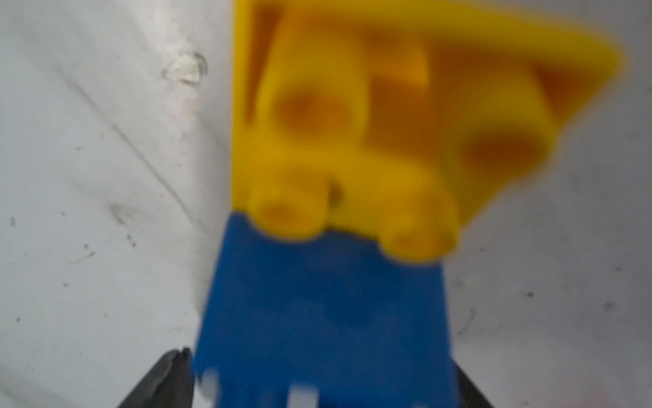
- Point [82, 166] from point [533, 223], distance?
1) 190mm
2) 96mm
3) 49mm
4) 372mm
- 2)
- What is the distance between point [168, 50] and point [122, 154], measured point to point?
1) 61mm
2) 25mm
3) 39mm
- 2)
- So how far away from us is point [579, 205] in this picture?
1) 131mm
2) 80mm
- 2)
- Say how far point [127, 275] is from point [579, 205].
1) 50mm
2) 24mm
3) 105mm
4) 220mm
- 3)
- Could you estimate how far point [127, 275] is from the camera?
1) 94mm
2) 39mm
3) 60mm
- 1)
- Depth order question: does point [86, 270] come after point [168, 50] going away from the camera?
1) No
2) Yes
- 2)
